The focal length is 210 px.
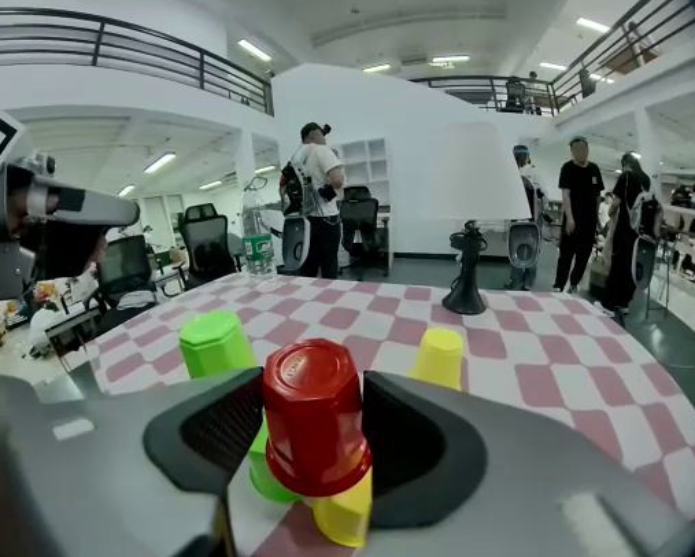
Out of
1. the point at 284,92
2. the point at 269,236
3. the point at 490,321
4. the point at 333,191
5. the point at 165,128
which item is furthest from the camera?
the point at 284,92

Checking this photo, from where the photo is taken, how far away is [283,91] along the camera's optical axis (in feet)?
8.561

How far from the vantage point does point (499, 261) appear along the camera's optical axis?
2.746 metres

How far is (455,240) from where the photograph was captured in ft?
1.309

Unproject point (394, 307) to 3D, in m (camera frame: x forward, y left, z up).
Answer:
(0.452, -0.102, -0.064)

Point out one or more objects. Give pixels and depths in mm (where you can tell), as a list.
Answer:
- yellow cup (344,509)
- green cup (213,342): 117 mm
- upturned red cup (317,413): 77 mm

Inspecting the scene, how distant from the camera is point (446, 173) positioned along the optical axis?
0.321 meters

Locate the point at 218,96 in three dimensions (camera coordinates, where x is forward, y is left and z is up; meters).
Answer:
(1.793, 1.569, 2.365)

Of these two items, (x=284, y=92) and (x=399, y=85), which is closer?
(x=399, y=85)

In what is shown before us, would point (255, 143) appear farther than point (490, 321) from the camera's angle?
Yes

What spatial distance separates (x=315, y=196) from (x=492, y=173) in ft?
4.509

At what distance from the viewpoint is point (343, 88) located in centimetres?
238.3

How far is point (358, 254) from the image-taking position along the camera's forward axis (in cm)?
245.6

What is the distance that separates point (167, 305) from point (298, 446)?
63.8 centimetres

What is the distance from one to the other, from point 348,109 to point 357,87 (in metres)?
0.358

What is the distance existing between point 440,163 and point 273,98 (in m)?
3.990

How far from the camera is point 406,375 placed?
271 mm

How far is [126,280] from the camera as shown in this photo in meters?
1.053
